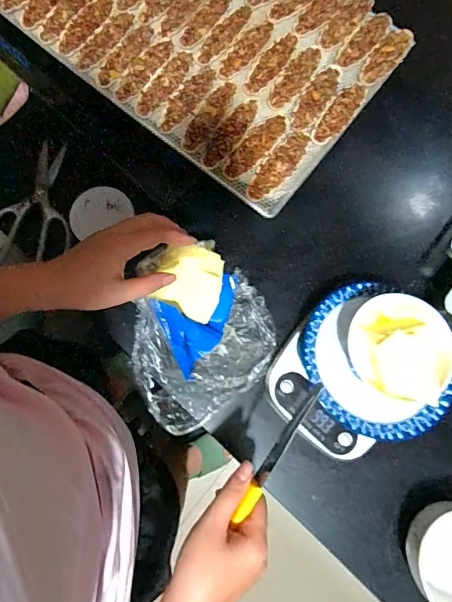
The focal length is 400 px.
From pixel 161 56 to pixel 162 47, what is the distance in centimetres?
1.6

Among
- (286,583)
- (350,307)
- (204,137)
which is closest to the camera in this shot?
(204,137)

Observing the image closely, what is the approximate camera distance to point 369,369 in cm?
49.3

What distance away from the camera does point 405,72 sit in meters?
0.552

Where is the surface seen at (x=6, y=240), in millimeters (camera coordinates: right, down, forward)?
(-314, -90, 547)

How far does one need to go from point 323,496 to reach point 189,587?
0.211m

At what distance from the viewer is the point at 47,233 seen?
54.7 cm

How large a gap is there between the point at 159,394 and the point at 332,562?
1.245m

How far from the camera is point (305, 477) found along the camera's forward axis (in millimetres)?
537

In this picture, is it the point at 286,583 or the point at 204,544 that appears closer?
the point at 204,544

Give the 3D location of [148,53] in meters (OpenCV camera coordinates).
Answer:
(-0.096, -0.308, 0.445)

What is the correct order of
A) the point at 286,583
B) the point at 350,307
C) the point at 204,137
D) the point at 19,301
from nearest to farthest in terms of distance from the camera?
the point at 19,301
the point at 204,137
the point at 350,307
the point at 286,583

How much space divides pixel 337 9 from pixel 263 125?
0.662 ft

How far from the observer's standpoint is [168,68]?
44.5cm

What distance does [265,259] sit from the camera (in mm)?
608

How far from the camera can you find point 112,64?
443 mm

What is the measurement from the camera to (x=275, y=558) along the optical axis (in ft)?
5.141

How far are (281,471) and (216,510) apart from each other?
15.0 centimetres

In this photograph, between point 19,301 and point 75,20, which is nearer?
point 19,301

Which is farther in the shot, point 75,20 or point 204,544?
point 75,20

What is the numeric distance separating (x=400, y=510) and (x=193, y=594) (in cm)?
28.0

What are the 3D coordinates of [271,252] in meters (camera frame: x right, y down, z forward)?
(0.066, -0.080, 0.611)

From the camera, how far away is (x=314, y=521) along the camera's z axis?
0.532 m
